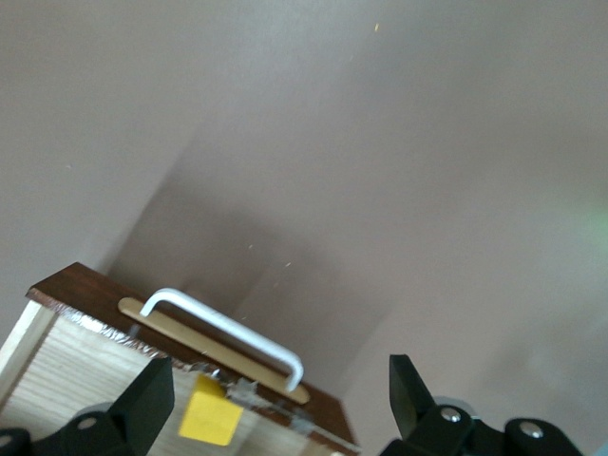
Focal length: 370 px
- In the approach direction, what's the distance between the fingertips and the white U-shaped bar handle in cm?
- The remaining forward travel before the fingers are even with the white U-shaped bar handle is 16.9 centimeters.
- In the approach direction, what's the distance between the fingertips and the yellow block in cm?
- The remaining forward travel before the fingers are even with the yellow block is 16.3 centimeters.
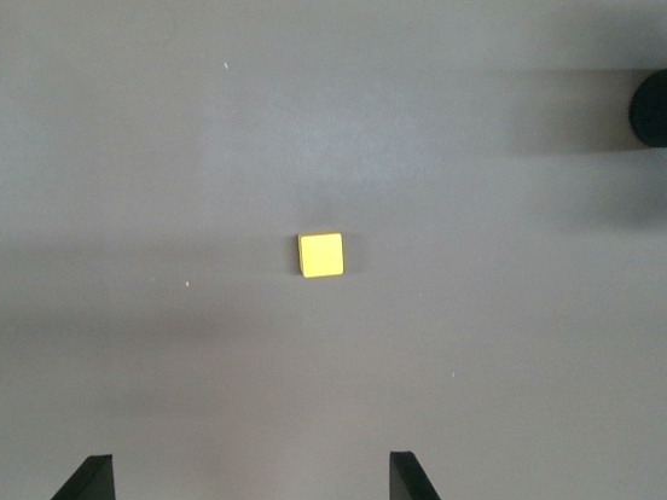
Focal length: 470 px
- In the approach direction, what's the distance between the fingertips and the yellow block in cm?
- The remaining forward travel before the fingers are even with the yellow block is 41.6 centimeters.
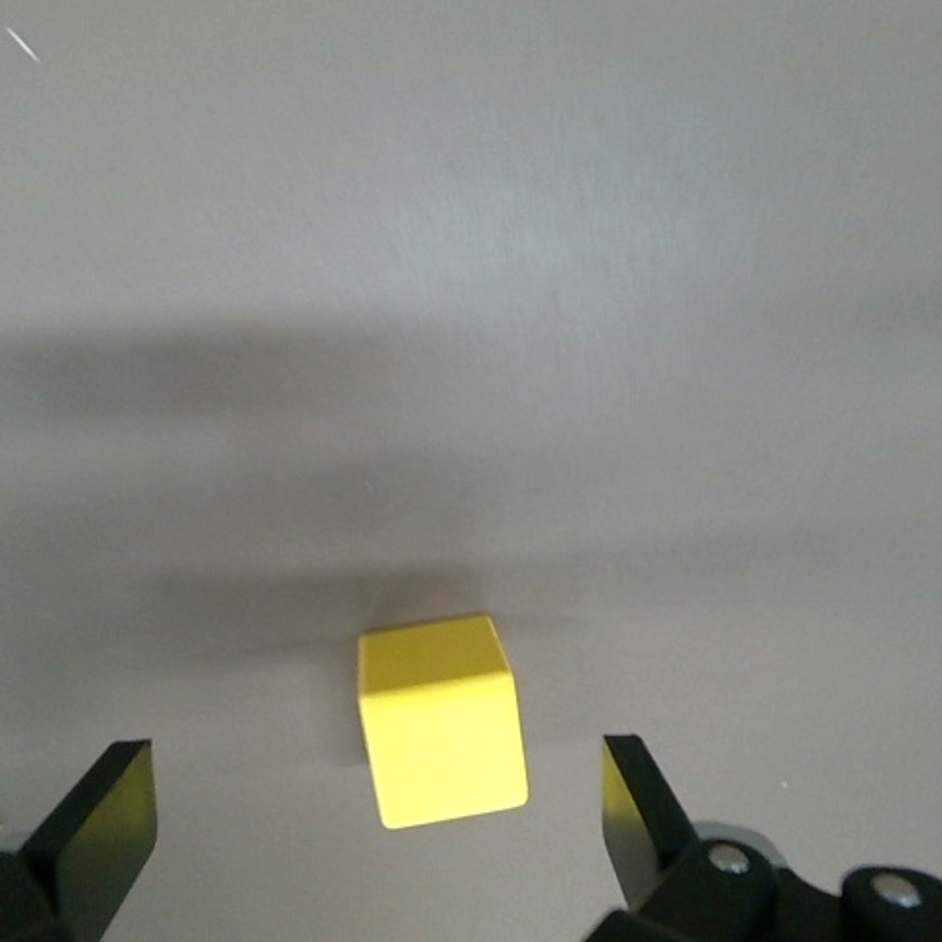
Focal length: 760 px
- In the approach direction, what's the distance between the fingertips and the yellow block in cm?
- The remaining forward travel before the fingers are even with the yellow block is 6.3 centimeters.
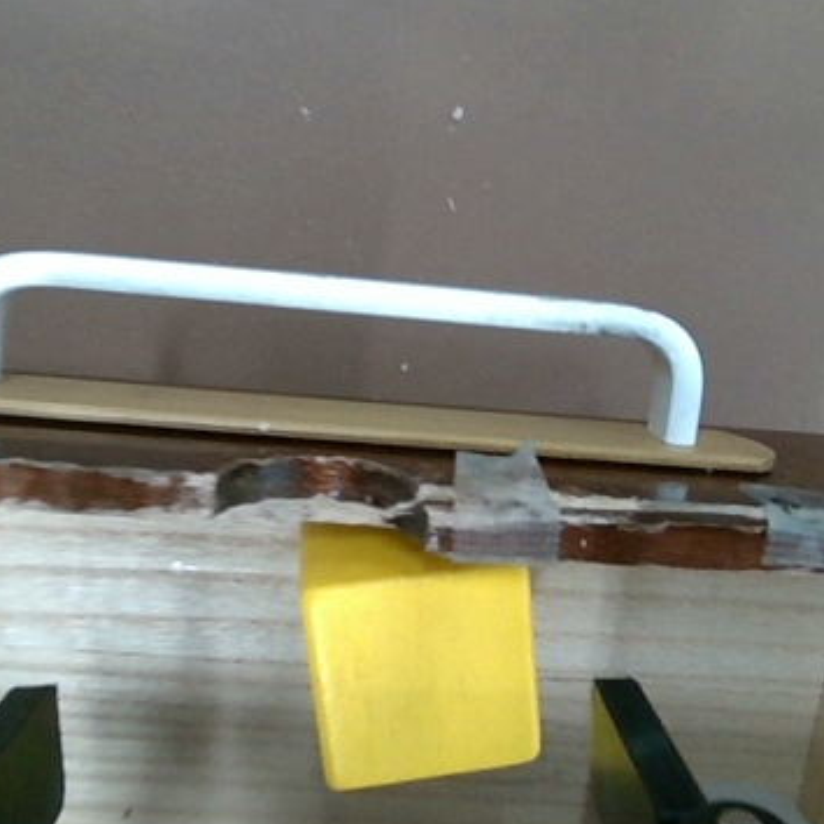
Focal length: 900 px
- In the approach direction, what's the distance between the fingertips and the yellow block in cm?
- The remaining forward travel before the fingers are even with the yellow block is 2.6 centimeters.
